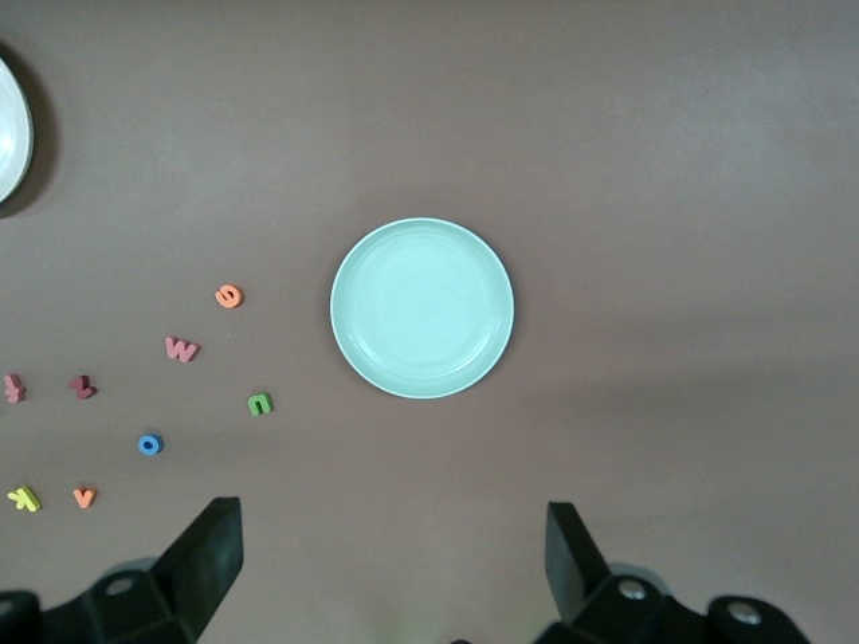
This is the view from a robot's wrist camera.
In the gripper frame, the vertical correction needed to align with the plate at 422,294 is 44 mm up.
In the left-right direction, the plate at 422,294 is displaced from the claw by 3 mm to the right.
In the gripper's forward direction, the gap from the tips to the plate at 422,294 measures 422 mm.
